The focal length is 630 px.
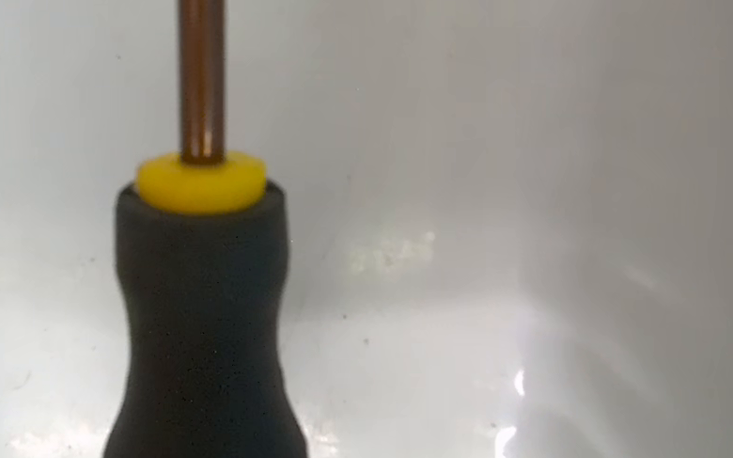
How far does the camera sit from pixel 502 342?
13.9 cm

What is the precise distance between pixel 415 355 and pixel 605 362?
35 millimetres

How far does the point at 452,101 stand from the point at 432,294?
3.7cm

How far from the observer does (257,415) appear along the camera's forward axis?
0.219 ft

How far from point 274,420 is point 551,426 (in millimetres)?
85

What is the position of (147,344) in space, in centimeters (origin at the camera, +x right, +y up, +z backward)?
(-2.4, -1.2, -6.5)

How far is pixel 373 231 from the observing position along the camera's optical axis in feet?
0.423

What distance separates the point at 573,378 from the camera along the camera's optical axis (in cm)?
13.3

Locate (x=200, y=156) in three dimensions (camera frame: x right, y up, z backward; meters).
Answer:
(-0.019, 0.008, -0.068)

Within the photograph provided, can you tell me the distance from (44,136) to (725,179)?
0.351 feet

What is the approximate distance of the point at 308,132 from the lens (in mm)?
120

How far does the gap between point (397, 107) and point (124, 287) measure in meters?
0.070

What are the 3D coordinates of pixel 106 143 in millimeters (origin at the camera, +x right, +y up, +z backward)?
(-49, 15, -111)

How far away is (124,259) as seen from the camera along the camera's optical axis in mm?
65

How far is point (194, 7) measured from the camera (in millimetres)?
65

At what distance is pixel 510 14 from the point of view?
11.8 cm

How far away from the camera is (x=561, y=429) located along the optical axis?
137 millimetres
